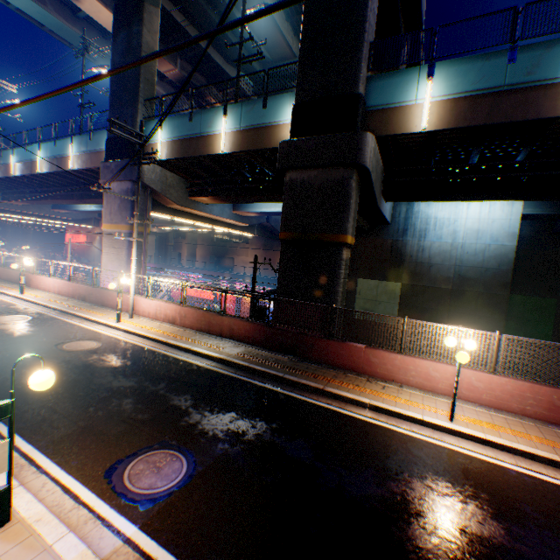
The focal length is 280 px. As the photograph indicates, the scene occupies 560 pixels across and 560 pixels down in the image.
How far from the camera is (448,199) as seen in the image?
1501cm

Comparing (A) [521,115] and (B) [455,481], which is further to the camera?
(A) [521,115]

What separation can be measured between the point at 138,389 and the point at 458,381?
31.3 ft

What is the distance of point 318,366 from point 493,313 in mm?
13616

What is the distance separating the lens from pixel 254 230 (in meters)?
32.3

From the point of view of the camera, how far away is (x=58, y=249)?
79.0m

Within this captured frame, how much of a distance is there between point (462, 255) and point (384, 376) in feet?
41.3

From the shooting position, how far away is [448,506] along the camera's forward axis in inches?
193

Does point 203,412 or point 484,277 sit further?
point 484,277

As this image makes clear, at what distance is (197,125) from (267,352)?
13497 mm

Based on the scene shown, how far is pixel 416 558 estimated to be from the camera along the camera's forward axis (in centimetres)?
395

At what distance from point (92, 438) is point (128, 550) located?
278cm

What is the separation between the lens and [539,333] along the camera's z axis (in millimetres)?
17984

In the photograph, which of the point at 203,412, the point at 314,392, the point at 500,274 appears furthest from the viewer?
the point at 500,274

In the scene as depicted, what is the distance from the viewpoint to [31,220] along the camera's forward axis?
1992 inches

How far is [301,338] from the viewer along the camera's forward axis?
36.1 ft

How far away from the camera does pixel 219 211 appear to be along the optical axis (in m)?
24.4

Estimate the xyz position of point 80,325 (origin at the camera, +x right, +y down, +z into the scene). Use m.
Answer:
(-9.46, 2.18, 13.30)

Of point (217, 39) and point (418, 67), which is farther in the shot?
point (217, 39)

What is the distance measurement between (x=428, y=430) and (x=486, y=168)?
477 inches

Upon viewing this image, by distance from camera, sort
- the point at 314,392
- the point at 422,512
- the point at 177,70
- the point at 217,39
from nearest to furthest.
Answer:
the point at 422,512 < the point at 314,392 < the point at 217,39 < the point at 177,70

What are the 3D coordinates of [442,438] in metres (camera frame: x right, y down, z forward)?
(3.99, 3.91, 6.89)

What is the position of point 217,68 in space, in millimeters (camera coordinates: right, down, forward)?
(-7133, -24091, 31922)
